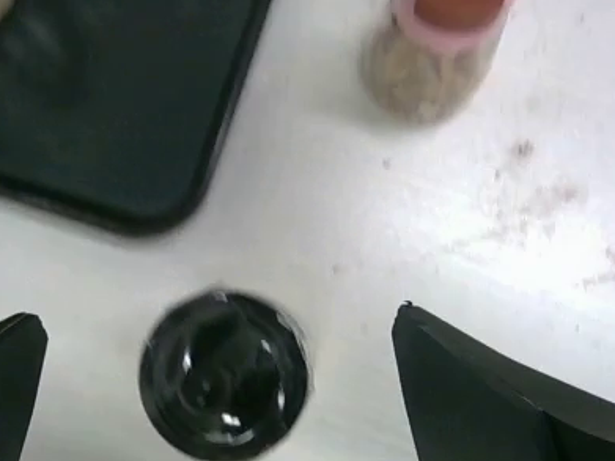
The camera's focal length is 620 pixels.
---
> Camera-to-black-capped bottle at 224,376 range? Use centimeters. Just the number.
20.8
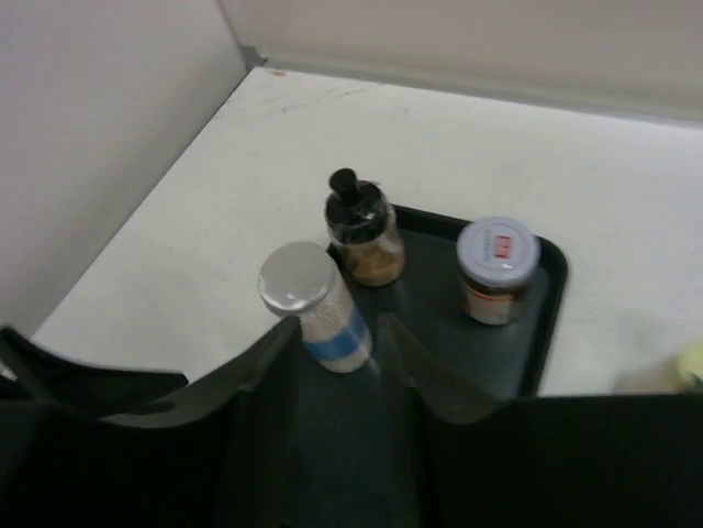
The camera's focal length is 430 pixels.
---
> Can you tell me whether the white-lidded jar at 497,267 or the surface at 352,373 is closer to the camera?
white-lidded jar at 497,267
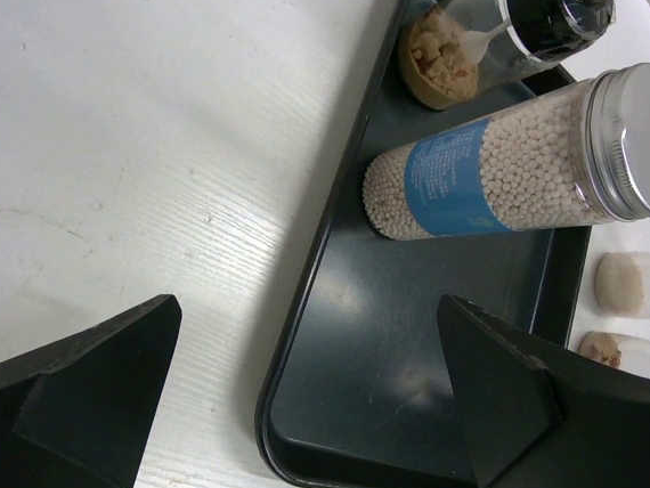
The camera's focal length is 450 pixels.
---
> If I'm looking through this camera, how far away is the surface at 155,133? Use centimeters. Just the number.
21.6
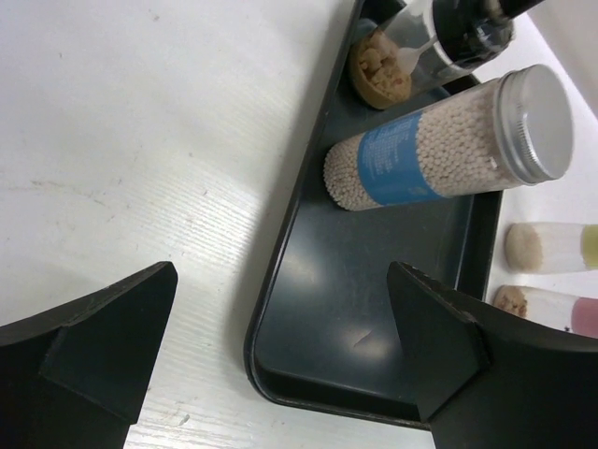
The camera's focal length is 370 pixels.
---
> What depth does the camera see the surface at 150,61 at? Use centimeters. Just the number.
22.2
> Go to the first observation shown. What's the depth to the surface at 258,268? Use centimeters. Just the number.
33.2
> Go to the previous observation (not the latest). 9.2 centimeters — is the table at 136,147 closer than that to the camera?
No.
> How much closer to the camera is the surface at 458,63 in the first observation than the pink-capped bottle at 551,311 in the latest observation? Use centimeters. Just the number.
8.6
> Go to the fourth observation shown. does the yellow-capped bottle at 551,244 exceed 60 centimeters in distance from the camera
No.
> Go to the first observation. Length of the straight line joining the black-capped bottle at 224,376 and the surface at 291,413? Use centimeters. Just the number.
2.6
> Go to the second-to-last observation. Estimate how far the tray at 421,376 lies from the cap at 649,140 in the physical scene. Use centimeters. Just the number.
19.4
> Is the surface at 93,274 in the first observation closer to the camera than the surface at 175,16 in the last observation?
No.
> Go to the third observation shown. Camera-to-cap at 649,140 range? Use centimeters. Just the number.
16.0
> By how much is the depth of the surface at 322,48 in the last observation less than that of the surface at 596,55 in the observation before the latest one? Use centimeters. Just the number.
13.7
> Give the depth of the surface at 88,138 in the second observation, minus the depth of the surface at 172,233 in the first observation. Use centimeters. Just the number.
27.1
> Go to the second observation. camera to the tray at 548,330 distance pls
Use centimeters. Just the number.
37.9
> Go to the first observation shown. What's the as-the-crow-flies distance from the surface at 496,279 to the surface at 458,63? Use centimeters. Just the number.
11.4
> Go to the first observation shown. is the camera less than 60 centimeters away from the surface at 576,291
Yes.
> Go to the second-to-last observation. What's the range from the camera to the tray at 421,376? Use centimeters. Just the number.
29.7
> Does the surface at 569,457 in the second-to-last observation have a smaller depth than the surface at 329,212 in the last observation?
Yes.
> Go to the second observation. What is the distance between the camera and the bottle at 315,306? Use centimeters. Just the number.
30.4
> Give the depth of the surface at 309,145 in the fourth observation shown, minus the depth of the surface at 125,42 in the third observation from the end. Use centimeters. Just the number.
-35.2
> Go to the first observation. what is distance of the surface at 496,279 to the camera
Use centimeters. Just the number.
33.0
